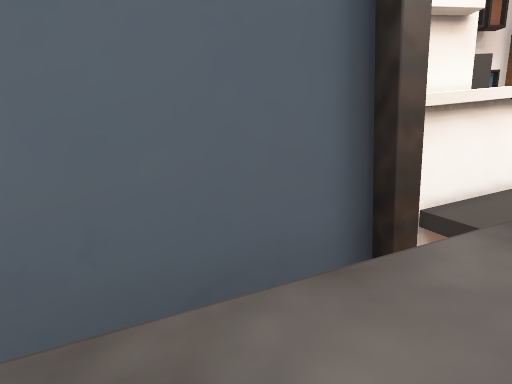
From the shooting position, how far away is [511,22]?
1.979m

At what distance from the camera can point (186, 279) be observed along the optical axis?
0.714ft

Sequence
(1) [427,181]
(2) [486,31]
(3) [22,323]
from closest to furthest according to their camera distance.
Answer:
1. (3) [22,323]
2. (1) [427,181]
3. (2) [486,31]

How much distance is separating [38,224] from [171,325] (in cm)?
19.9

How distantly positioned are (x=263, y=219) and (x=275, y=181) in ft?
0.121

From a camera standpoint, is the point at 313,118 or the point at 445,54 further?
the point at 445,54

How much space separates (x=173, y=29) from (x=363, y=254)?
0.273 m

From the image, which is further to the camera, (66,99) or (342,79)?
(342,79)

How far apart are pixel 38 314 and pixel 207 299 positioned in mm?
129

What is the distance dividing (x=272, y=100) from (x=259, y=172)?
0.062m

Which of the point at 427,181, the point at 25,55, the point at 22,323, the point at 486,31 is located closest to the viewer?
the point at 25,55

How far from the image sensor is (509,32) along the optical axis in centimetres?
199.5

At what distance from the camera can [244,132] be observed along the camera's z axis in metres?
0.205

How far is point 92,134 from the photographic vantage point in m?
0.175

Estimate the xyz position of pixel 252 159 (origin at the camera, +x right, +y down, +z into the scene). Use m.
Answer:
(-0.003, -0.028, 0.212)

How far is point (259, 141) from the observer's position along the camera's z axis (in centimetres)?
21.0

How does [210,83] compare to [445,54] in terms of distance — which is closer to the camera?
[210,83]

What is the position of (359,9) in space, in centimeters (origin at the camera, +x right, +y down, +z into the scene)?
(8.9, -15.7, 21.0)

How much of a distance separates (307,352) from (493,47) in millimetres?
2981

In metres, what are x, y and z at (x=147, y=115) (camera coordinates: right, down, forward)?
(-0.081, -0.057, 0.182)

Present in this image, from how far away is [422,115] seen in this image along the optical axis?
215 millimetres

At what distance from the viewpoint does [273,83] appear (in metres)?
0.203

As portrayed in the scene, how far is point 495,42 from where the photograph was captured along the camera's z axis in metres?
1.976
